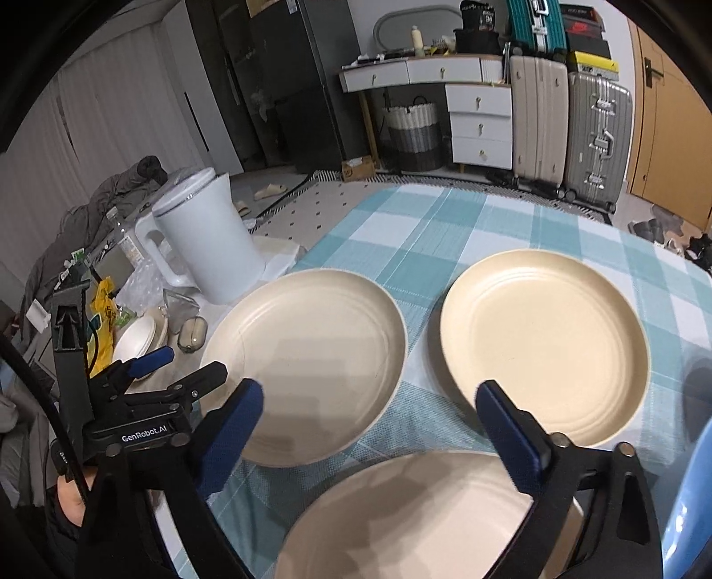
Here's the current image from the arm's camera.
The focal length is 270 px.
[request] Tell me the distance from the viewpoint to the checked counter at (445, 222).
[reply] Seen from the camera, the checked counter at (445, 222) lies at a depth of 367 mm.
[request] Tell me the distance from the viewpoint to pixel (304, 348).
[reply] Seen from the camera, pixel (304, 348) lies at a depth of 267 mm.
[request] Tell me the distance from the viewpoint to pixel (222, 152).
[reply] Seen from the camera, pixel (222, 152) lies at a depth of 2430 mm.
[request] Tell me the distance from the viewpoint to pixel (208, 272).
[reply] Seen from the camera, pixel (208, 272) lies at a depth of 469 mm.
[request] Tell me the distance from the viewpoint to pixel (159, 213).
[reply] Seen from the camera, pixel (159, 213) lies at a depth of 368 mm.
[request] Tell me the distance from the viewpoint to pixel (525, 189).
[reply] Seen from the camera, pixel (525, 189) lies at a depth of 1334 mm.
